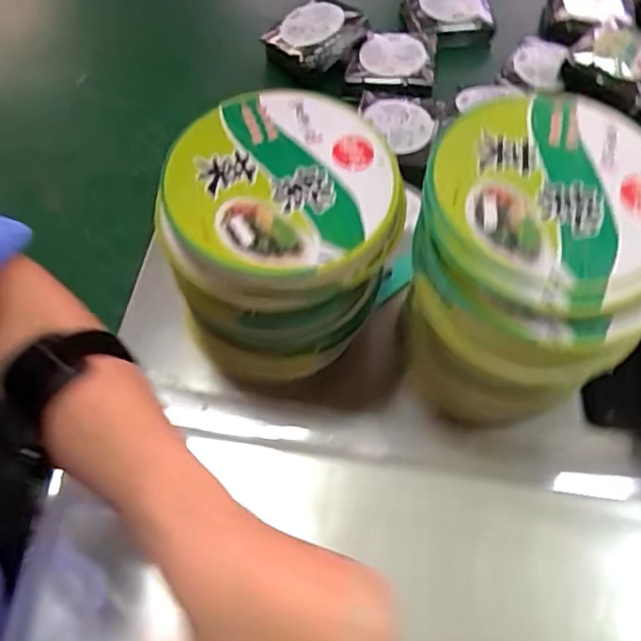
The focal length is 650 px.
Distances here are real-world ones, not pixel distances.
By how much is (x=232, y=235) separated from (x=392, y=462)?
204 millimetres

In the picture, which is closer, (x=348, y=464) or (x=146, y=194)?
(x=348, y=464)

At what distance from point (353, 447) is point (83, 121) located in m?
1.17

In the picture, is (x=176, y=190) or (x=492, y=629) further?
(x=492, y=629)

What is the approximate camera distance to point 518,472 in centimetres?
45.7

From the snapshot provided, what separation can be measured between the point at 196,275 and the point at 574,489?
291mm

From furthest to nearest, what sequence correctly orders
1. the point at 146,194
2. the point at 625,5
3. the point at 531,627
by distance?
the point at 625,5
the point at 146,194
the point at 531,627

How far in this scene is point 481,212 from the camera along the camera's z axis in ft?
1.17

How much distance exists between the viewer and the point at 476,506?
1.483 feet

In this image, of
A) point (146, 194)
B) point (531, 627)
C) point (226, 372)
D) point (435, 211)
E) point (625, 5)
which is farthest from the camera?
point (625, 5)

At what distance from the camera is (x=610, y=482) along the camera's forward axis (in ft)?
1.50

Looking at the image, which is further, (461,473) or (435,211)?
(461,473)

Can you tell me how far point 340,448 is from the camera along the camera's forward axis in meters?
0.46

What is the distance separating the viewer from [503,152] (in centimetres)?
37.9

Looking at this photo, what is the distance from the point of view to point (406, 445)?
0.47 meters

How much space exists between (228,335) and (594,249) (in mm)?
235

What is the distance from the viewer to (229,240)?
1.189 ft

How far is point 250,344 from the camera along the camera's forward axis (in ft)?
1.46

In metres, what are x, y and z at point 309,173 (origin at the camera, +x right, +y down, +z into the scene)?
(-0.006, -0.086, 0.379)

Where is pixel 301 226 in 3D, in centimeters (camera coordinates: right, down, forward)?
(-1.1, -5.3, 36.4)

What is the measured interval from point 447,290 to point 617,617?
0.24 metres

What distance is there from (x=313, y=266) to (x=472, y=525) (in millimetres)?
224

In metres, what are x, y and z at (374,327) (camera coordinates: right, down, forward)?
(0.043, 0.005, 0.531)
